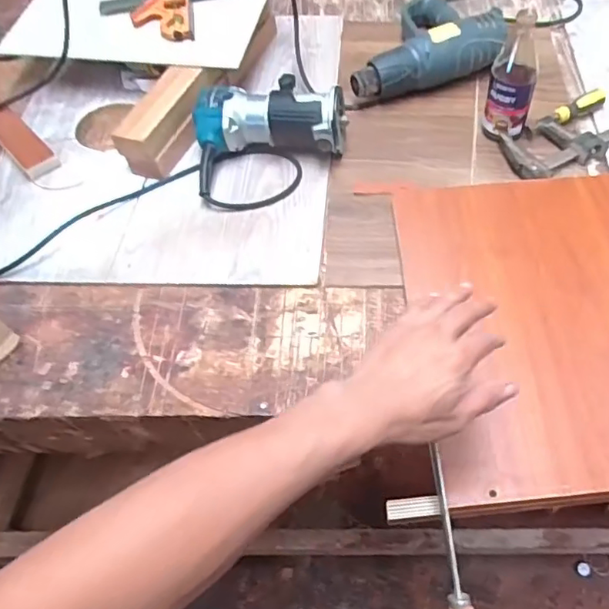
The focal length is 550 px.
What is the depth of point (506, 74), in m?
0.721
